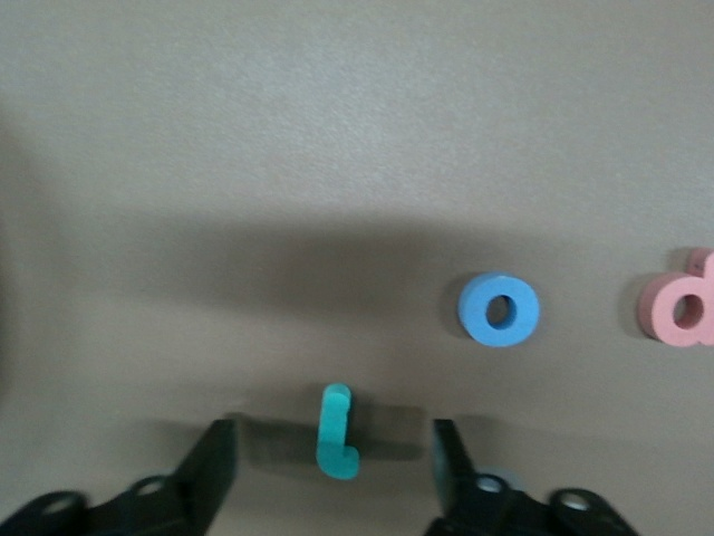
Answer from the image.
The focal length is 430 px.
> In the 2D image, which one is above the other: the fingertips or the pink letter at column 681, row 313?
the pink letter at column 681, row 313
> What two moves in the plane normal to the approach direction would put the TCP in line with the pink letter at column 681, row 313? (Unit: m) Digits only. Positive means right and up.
(0.123, 0.049)
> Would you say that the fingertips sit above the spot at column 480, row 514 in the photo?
yes
